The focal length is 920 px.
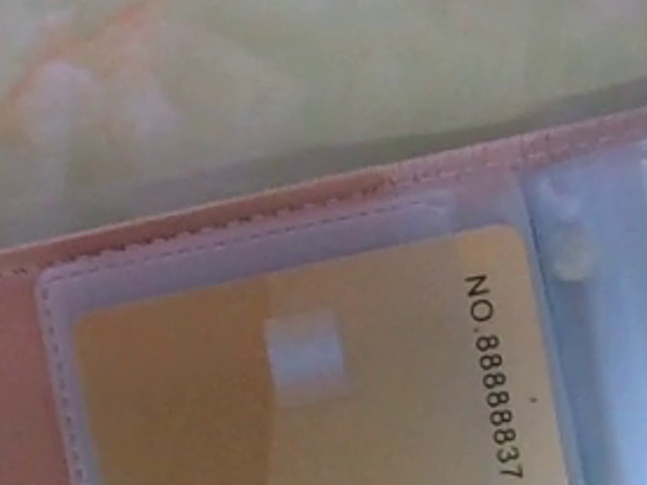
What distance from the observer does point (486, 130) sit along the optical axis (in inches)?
4.84

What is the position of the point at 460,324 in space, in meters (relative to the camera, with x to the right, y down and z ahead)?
(0.016, 0.010, 0.112)

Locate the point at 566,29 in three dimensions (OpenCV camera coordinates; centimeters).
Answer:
(3.0, -2.7, 12.5)

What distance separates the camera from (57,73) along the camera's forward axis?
0.363 ft

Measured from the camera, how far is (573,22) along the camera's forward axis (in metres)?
0.12

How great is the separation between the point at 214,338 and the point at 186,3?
4.2cm

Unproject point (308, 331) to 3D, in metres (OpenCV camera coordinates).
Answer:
(-0.002, 0.010, 0.108)

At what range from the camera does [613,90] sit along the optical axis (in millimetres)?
126

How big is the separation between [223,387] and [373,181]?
31 mm

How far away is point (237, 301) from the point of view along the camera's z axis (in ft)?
0.35

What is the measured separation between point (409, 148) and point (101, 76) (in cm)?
4.0

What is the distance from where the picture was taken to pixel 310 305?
10.8 centimetres

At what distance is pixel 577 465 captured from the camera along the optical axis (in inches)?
4.65

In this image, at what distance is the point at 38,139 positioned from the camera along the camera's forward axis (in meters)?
0.11

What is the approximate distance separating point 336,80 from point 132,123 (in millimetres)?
26

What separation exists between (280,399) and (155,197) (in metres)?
0.03

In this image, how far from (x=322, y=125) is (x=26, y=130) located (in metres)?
0.04

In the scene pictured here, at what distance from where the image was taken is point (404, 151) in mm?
120
